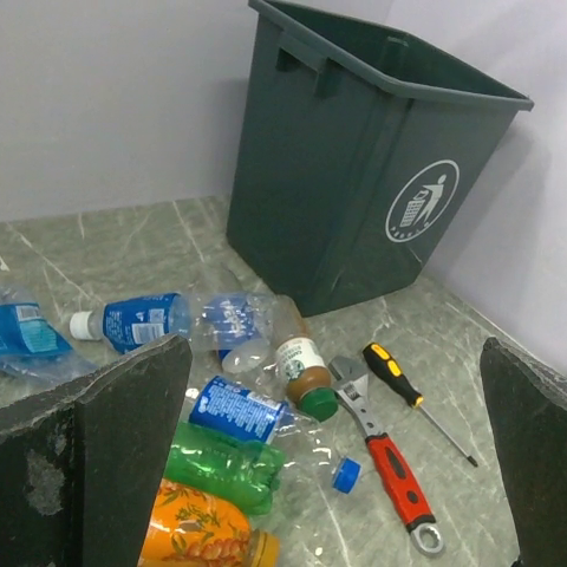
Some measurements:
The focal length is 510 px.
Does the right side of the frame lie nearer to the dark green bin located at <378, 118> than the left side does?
yes
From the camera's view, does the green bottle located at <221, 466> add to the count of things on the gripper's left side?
yes
